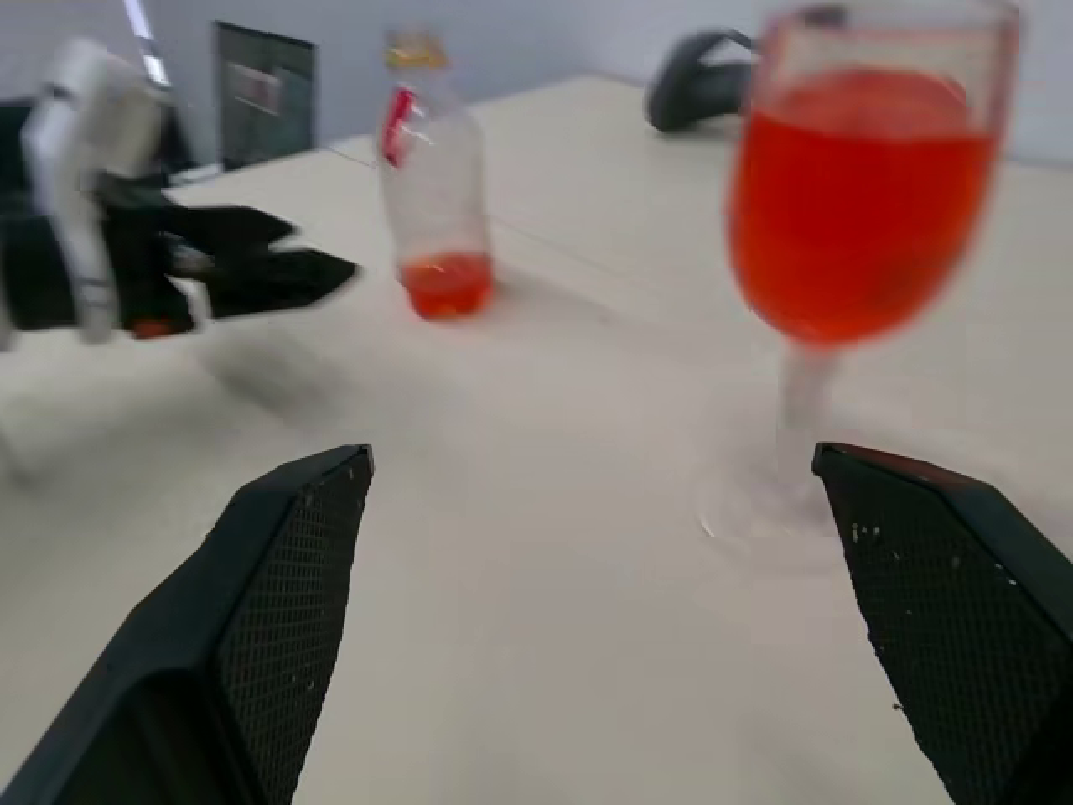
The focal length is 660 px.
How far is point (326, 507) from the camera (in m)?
0.083
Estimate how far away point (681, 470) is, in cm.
28.6
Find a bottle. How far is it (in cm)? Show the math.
Pixel: (430, 158)
Opposite edges: (381, 177), (481, 168)
Size in pixels = √((481 − 381)² + (177 − 168)²) = 100 px
True size ≈ 5.4 cm
Distance from the camera = focal length × true size / size in pixels = 660 × 5.4 / 100 = 35.6 cm
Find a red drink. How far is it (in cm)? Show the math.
Pixel: (448, 284)
Opposite edges: (408, 292), (492, 277)
Size in pixels = √((492 − 408)² + (292 − 277)²) = 85 px
True size ≈ 5.1 cm
Distance from the camera = focal length × true size / size in pixels = 660 × 5.1 / 85 = 39.6 cm
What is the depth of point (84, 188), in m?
0.251
